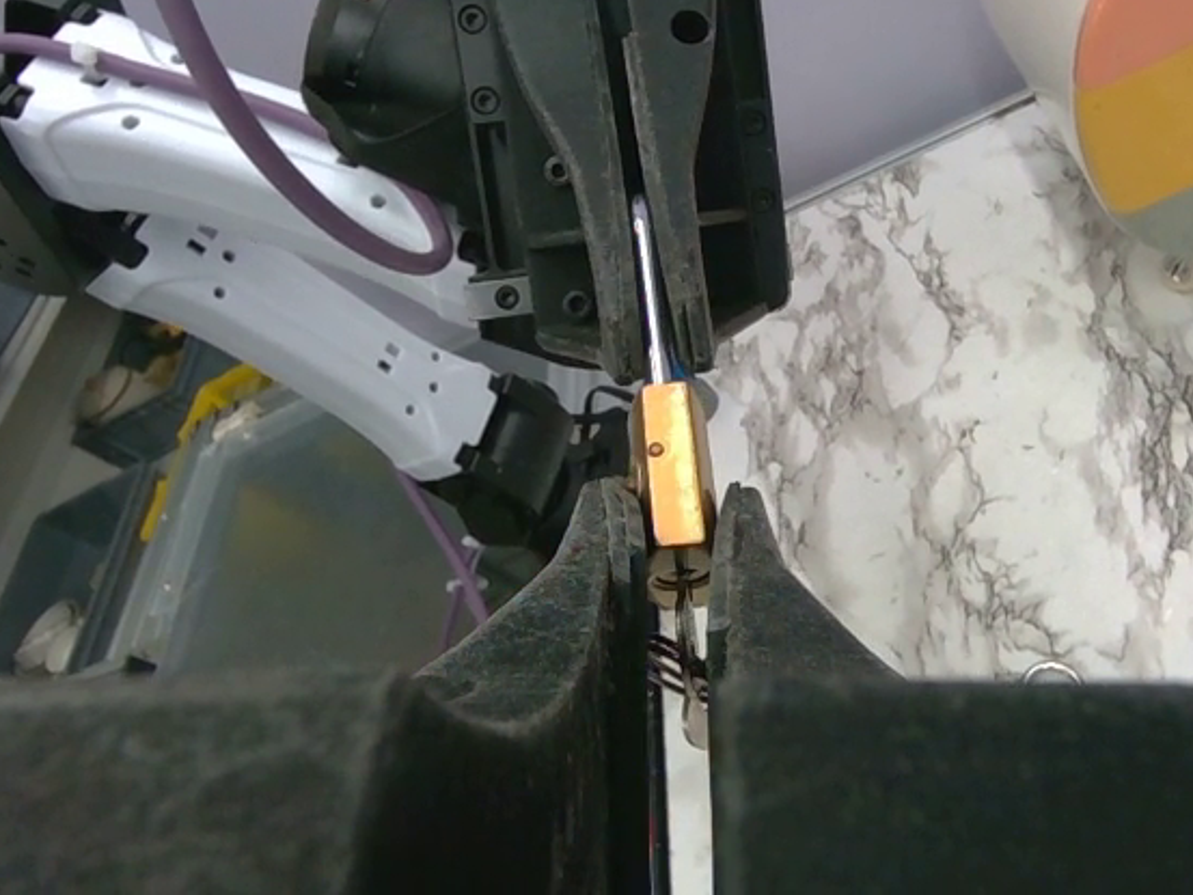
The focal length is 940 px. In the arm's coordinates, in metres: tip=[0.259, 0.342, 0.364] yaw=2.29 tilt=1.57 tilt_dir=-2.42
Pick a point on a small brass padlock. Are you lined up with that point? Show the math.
Small brass padlock: at (672, 473)
Spot straight below the gripper: below the image
Gap right in the image ≈ 0.005 m
Gap up in the image ≈ -0.005 m (as if seen from straight overhead; perspective puts the point's pixel above the landing spot)
Image right, in the arm's axes = (cos(yaw), sin(yaw)) = (cos(2.29), sin(2.29)) = (-0.659, 0.752)
Image up, in the arm's axes = (-sin(yaw), cos(yaw)) = (-0.752, -0.659)
Move = gap right × image right + gap up × image up = 0.005 × (-0.659, 0.752) + (-0.005) × (-0.752, -0.659) = (0.000, 0.007) m
Target = tip + move = (0.259, 0.342) + (0.000, 0.007) = (0.259, 0.349) m
Distance to move = √(0.000² + 0.007²) = 0.007 m
Lined up (within 0.02 m)? 0.007 < 0.02, so yes
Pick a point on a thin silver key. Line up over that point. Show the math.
Thin silver key: at (652, 305)
Spot straight below the gripper: below the image
Gap right in the image ≈ 0.003 m
Gap up in the image ≈ 0.026 m
Image right, in the arm's axes = (cos(yaw), sin(yaw)) = (cos(2.29), sin(2.29)) = (-0.659, 0.752)
Image up, in the arm's axes = (-sin(yaw), cos(yaw)) = (-0.752, -0.659)
Move = gap right × image right + gap up × image up = 0.003 × (-0.659, 0.752) + 0.026 × (-0.752, -0.659) = (-0.022, -0.015) m
Target = tip + move = (0.259, 0.342) + (-0.022, -0.015) = (0.237, 0.327) m
Distance to move = √((-0.022)² + (-0.015)²) = 0.027 m
Lined up to begin with (within 0.02 m)? 0.027 ≥ 0.02, so no
